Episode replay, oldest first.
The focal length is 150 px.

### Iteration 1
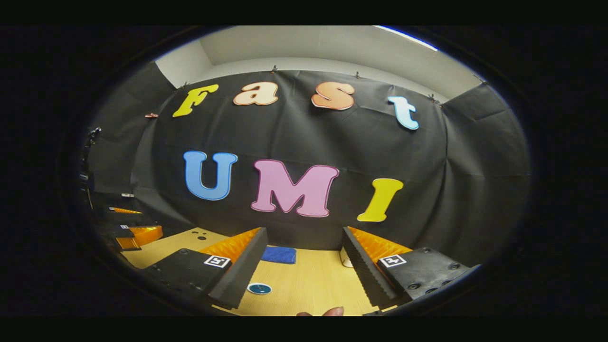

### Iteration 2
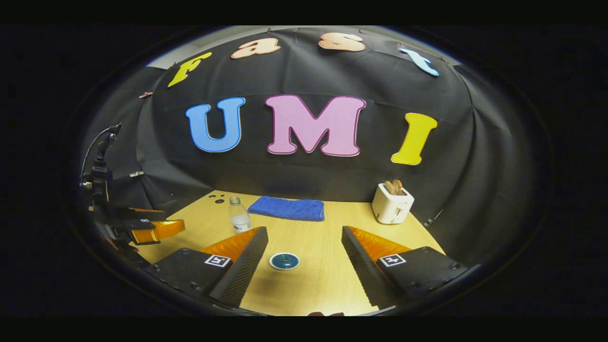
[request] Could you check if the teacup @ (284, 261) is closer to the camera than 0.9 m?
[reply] yes
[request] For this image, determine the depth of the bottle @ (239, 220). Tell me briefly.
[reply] Maybe 0.370 m.
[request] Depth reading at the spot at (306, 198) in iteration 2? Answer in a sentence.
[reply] It's 0.713 m away.
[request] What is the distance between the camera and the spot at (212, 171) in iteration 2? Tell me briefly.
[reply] 0.661 m, roughly.
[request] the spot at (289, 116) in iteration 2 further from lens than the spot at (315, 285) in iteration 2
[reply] yes
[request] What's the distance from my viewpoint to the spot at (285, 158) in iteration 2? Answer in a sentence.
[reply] The spot at (285, 158) in iteration 2 sits about 0.596 m away.
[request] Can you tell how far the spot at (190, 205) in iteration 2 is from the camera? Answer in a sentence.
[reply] I'd estimate 0.626 m.
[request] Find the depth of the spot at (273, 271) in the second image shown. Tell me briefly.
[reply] About 0.339 m.
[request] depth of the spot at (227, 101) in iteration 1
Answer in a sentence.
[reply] I'd estimate 0.563 m.
